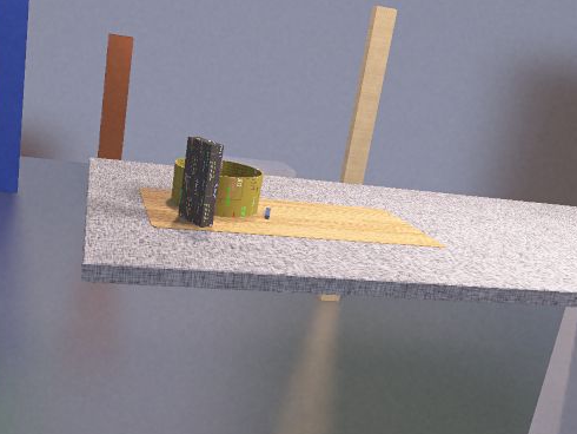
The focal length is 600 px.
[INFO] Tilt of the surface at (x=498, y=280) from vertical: 90 degrees
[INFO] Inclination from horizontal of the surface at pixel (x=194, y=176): 90 degrees
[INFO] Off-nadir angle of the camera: 76 degrees
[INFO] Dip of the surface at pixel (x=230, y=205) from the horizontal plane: 89 degrees
